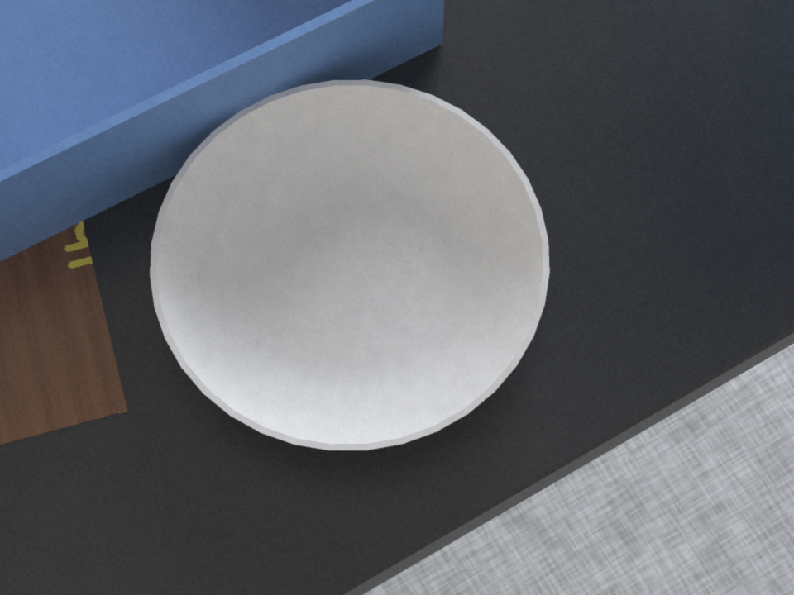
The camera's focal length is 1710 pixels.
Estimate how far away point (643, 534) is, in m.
1.701
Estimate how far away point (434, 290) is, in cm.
82.5
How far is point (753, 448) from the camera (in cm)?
173.1
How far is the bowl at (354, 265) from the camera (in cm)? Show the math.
Real size: about 18.5 cm
Edges: (150, 265), (548, 265)
Apparent size = 548 - 150 = 398 px
Distance = focal length * real size / apparent size = 1710 * 18.5 / 398 = 79.5 cm
